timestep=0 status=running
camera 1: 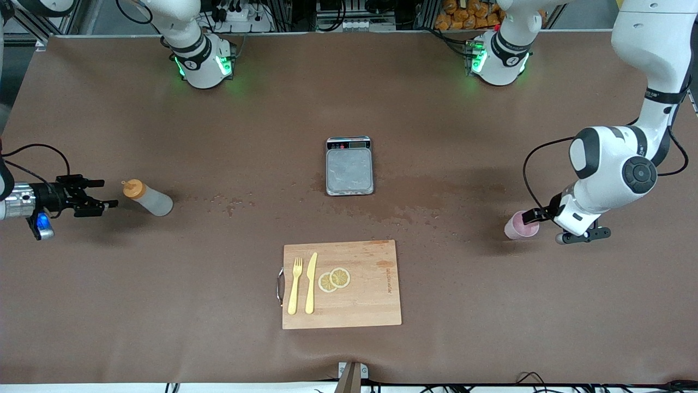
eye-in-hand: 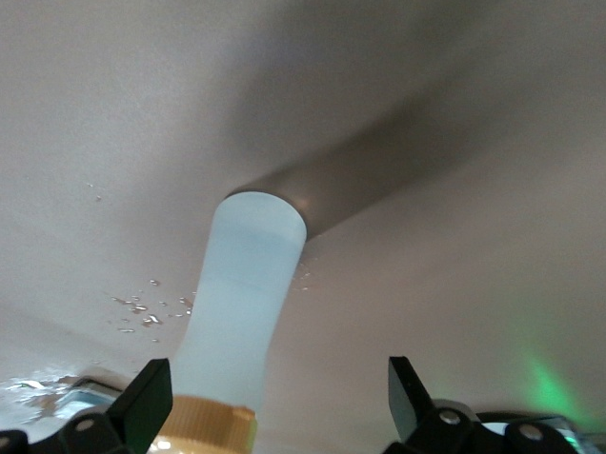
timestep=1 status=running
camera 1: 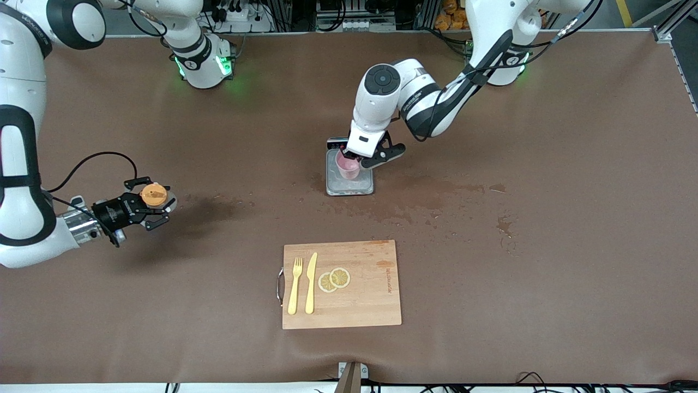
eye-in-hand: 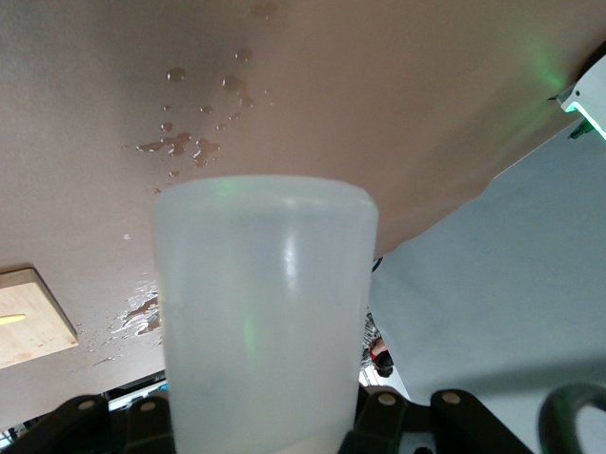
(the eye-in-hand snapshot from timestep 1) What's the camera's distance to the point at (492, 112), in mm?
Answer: 465 mm.
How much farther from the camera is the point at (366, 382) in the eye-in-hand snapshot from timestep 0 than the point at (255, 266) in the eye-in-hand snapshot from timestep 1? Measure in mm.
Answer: 376 mm.
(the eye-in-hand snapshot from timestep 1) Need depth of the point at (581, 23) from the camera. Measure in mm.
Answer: 353 mm.
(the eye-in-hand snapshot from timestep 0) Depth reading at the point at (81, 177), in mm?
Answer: 275 mm.
